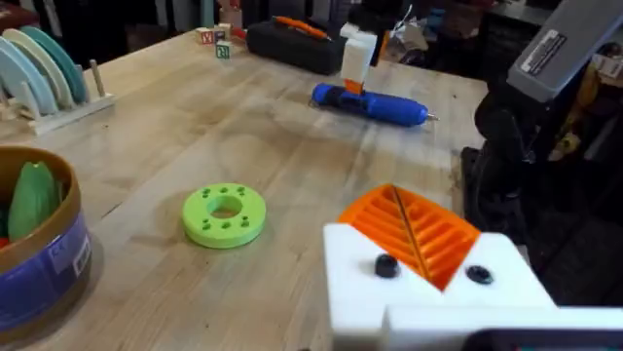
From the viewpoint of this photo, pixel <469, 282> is 10.6 centimeters away.
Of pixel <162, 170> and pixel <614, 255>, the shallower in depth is pixel <162, 170>.
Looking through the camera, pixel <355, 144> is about 56.2 centimeters away.
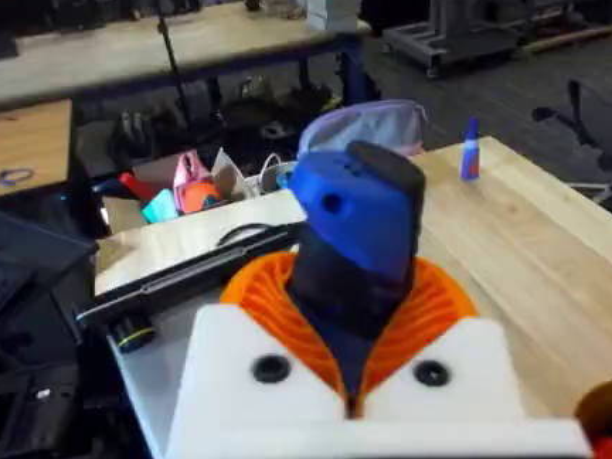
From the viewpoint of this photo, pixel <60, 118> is 171.2 centimeters away.
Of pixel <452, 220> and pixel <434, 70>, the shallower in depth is pixel <452, 220>.
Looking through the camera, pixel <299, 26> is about 243.0 centimeters away.
